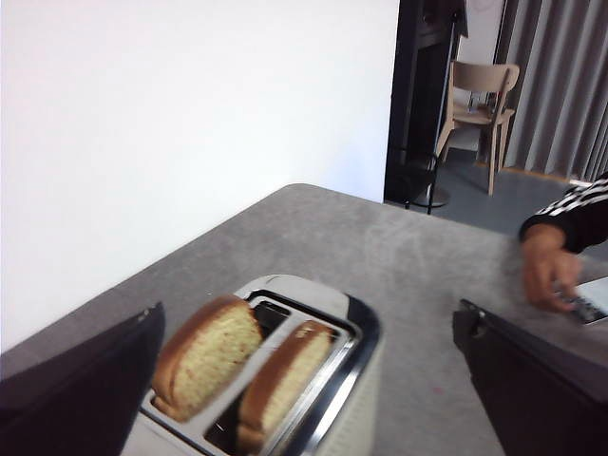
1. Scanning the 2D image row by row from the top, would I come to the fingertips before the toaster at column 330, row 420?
Yep.
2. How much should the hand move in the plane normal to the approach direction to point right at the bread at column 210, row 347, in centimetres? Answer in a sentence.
Shift 8.0 cm left and 13.8 cm down.
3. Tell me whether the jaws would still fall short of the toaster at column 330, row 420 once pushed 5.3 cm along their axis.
Yep.
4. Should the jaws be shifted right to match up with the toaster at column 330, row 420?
Yep.
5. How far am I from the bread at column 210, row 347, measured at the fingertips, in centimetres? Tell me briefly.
Approximately 23.7 cm.
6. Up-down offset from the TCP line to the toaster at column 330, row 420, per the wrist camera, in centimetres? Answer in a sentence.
Go 16.9 cm down.
